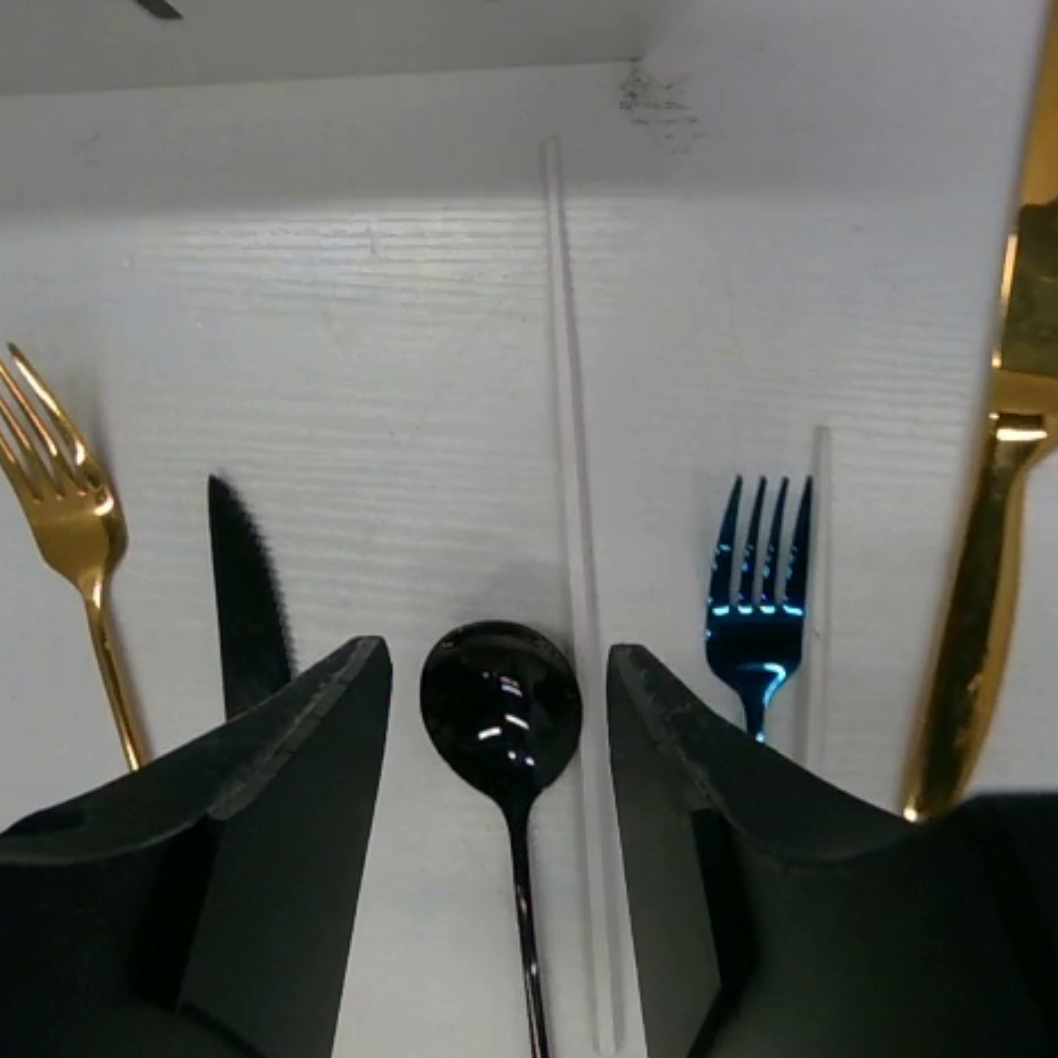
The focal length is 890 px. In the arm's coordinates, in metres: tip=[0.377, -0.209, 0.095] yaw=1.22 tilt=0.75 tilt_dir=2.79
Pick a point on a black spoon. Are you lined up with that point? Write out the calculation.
Black spoon: pixel (500, 691)
Spot straight below the gripper: (510, 590)
Offset right in the picture ≈ -0.002 m
Offset up in the picture ≈ -0.019 m
Picture right, in the arm's axes = (cos(yaw), sin(yaw)) = (cos(1.22), sin(1.22)) = (0.344, 0.939)
Picture up, in the arm's axes = (-sin(yaw), cos(yaw)) = (-0.939, 0.344)
Move = offset right * picture right + offset up * picture up = -0.002 * (0.344, 0.939) + (-0.019) * (-0.939, 0.344) = (0.017, -0.008) m
New position = tip + move = (0.377, -0.209) + (0.017, -0.008) = (0.394, -0.217) m
Length of the move = sqrt(0.017^2 + (-0.008)^2) = 0.019 m
Lined up (within 0.02 m)? 0.019 < 0.02, so yes
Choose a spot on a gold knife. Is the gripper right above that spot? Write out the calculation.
Gold knife: pixel (1045, 262)
Spot straight below the gripper: (510, 590)
Offset right in the picture ≈ 0.121 m
Offset up in the picture ≈ 0.077 m
Picture right, in the arm's axes = (cos(yaw), sin(yaw)) = (cos(1.22), sin(1.22)) = (0.344, 0.939)
Picture up, in the arm's axes = (-sin(yaw), cos(yaw)) = (-0.939, 0.344)
Move = offset right * picture right + offset up * picture up = 0.121 * (0.344, 0.939) + 0.077 * (-0.939, 0.344) = (-0.031, 0.140) m
New position = tip + move = (0.377, -0.209) + (-0.031, 0.140) = (0.346, -0.069) m
Length of the move = sqrt((-0.031)^2 + 0.140^2) = 0.143 m
Lined up (within 0.02 m)? 0.143 >= 0.02, so no
